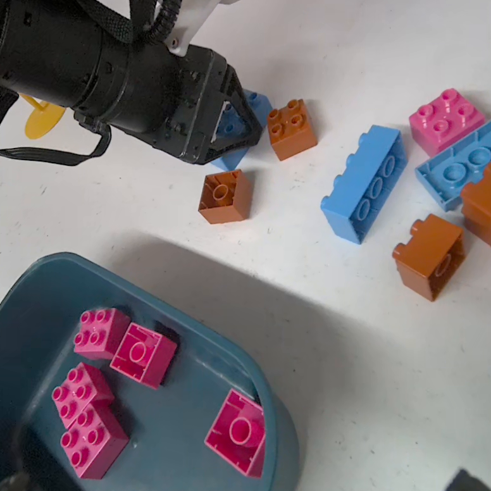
Question: To lose sight of the long blue brick @ (376, 165) as quickly as possible by panning, which way should the camera go, right or left?
Answer: left

Question: Interpolating halfway from the long blue brick @ (376, 165) toward the brown square four-stud plastic brick @ (224, 205), is the new point to the left or right of where you started?
Answer: left

